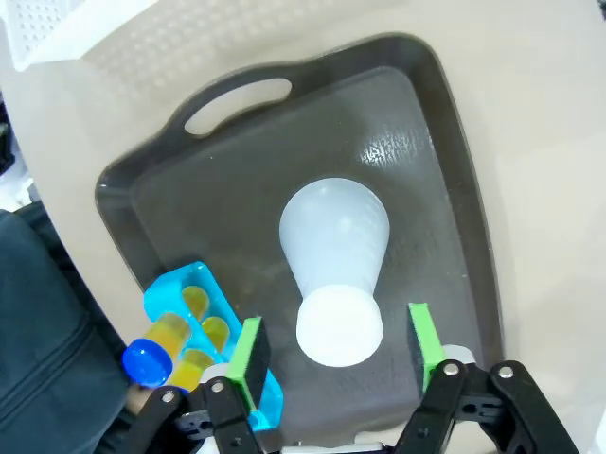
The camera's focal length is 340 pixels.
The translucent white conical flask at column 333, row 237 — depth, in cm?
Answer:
19.5 centimeters
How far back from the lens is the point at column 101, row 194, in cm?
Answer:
24.6 centimeters
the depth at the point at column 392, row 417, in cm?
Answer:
35.2 centimeters
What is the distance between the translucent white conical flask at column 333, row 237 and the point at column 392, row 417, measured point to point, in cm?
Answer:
27.7 centimeters
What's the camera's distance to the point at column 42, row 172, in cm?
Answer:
27.2 centimeters
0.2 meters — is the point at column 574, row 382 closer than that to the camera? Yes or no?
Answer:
No
